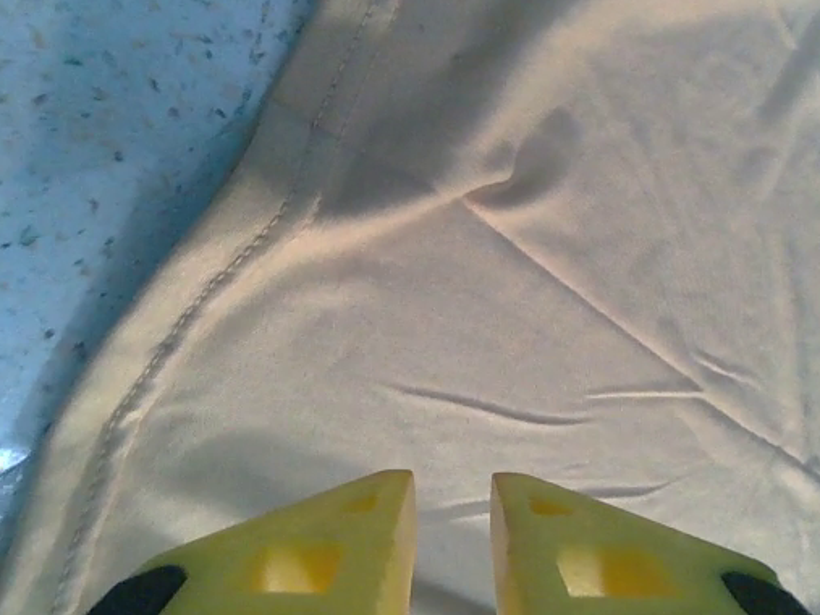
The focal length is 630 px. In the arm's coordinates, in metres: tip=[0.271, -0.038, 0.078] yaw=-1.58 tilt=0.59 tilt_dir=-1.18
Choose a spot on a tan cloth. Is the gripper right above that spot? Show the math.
Tan cloth: pixel (589, 211)
Where the gripper would land: (301, 356)
Error right in the image: about 0.089 m
Error up in the image: about 0.029 m
Image right, in the arm's axes = (cos(yaw), sin(yaw)) = (cos(-1.58), sin(-1.58)) = (-0.009, -1.000)
Image up, in the arm's axes = (-sin(yaw), cos(yaw)) = (1.000, -0.009)
Move = error right * image right + error up * image up = 0.089 * (-0.009, -1.000) + 0.029 * (1.000, -0.009) = (0.028, -0.089) m
Target = tip + move = (0.271, -0.038) + (0.028, -0.089) = (0.299, -0.127) m
Length of the move = sqrt(0.028^2 + (-0.089)^2) = 0.093 m
Lined up (within 0.02 m)? 0.093 >= 0.02, so no
